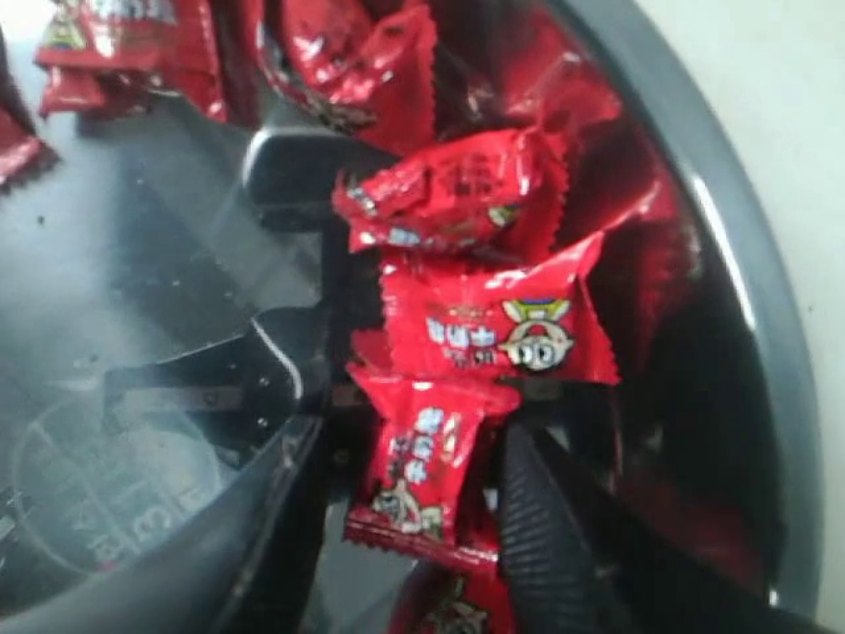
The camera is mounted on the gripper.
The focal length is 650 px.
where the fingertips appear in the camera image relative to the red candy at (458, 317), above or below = below
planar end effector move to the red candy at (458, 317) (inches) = right by 0; up by 1
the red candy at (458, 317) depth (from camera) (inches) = 4
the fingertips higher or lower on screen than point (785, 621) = higher
